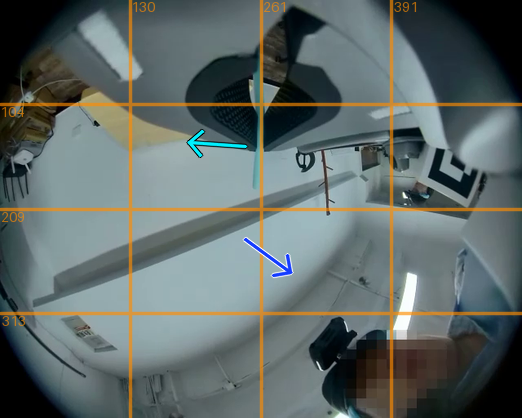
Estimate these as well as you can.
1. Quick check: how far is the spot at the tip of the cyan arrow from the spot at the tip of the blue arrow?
about 1.66 metres
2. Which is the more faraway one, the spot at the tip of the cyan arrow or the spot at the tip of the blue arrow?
the spot at the tip of the blue arrow
